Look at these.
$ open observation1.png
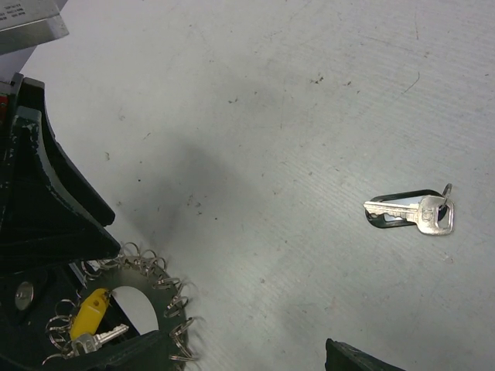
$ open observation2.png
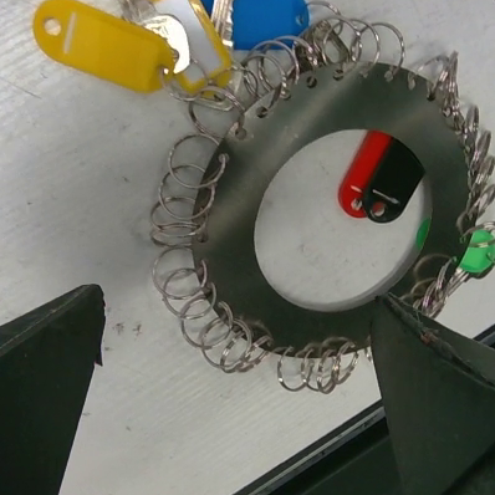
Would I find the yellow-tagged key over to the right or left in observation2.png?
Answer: left
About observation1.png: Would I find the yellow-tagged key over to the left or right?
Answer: left
